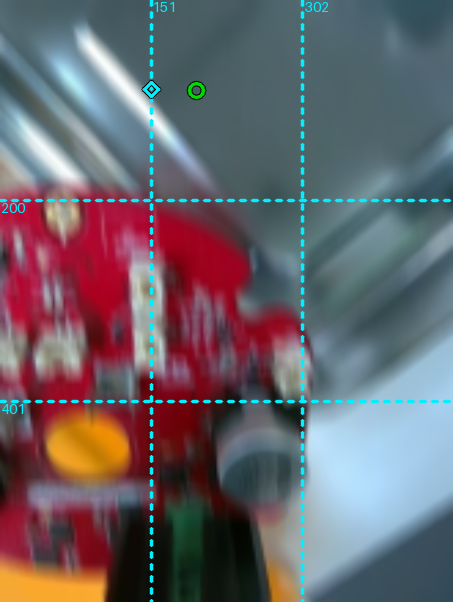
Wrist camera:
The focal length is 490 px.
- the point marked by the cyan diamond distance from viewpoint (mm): 208
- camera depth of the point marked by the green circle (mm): 210
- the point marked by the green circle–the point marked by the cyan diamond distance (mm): 19
